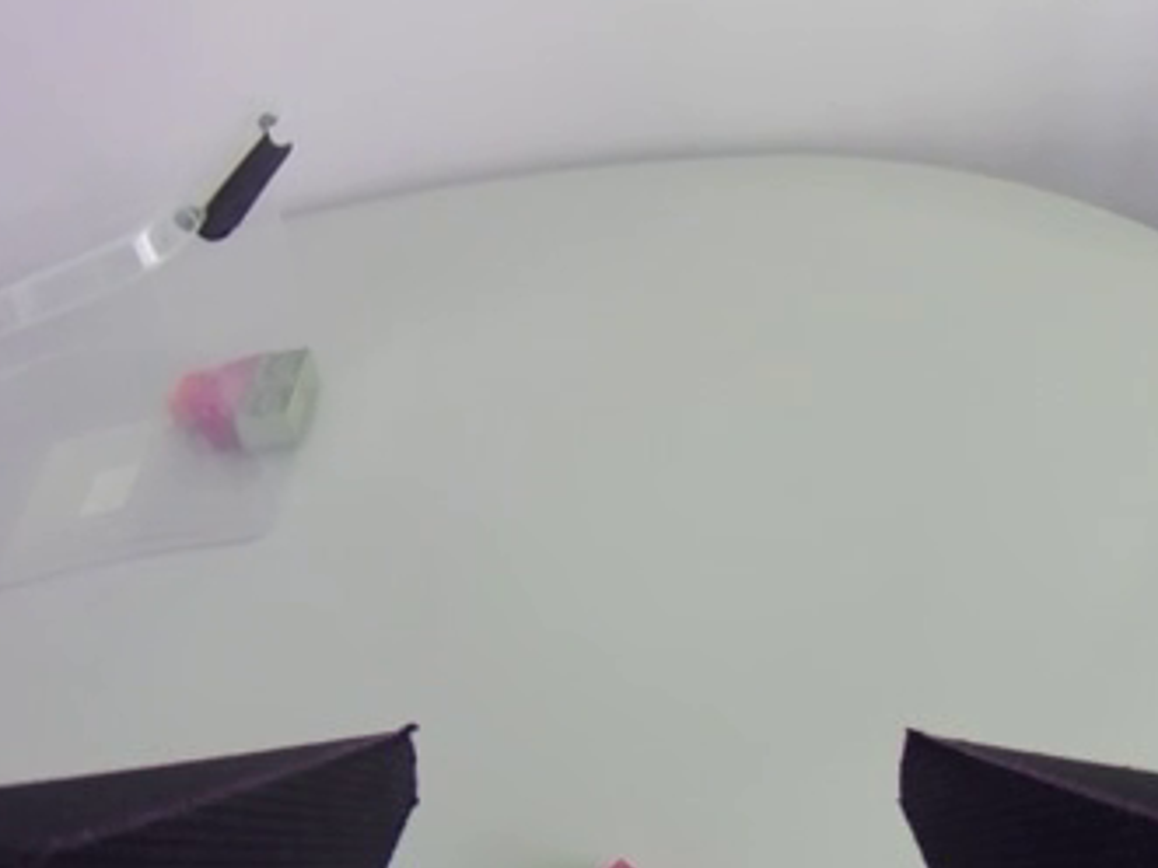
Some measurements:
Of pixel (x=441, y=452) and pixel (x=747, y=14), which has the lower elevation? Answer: pixel (x=441, y=452)
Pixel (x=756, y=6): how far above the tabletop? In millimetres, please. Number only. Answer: 130
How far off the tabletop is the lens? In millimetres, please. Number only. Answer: 264
